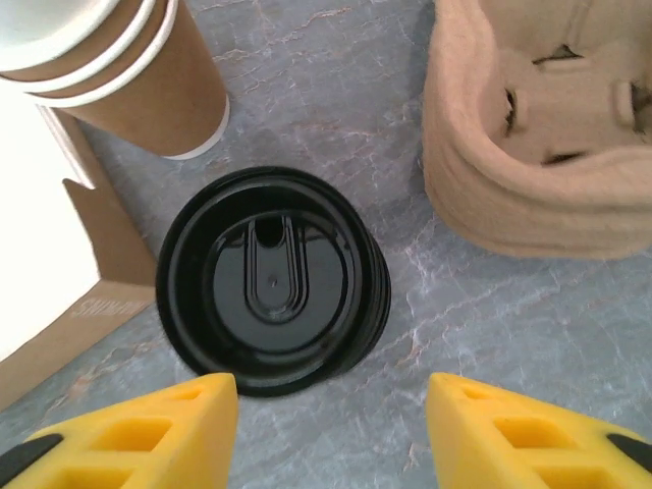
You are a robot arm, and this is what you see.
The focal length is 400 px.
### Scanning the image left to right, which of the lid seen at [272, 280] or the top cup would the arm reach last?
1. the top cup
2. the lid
2

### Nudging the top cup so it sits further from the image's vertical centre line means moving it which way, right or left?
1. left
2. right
1

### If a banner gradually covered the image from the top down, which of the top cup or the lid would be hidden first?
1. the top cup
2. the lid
1

